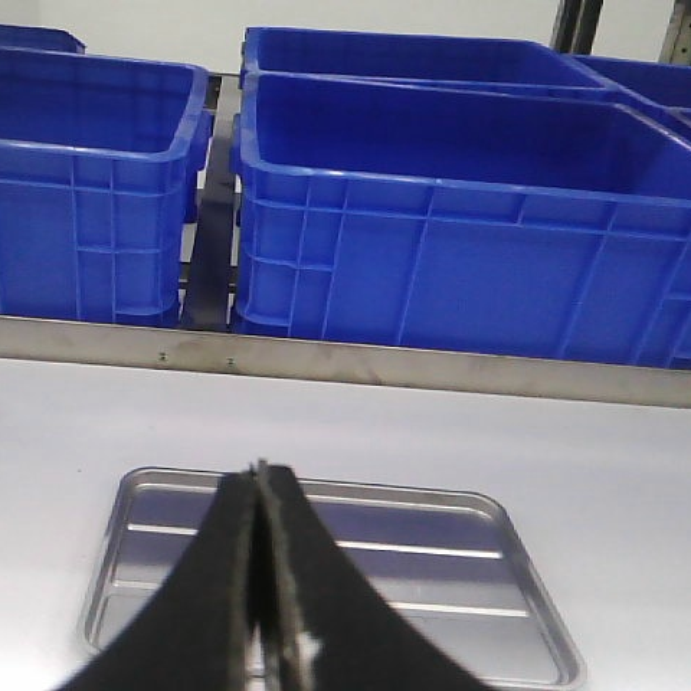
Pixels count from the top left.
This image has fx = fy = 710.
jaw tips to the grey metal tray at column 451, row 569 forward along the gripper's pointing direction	228 millimeters.
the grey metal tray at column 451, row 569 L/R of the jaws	Right.
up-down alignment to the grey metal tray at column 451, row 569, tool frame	Down: 193 millimeters.
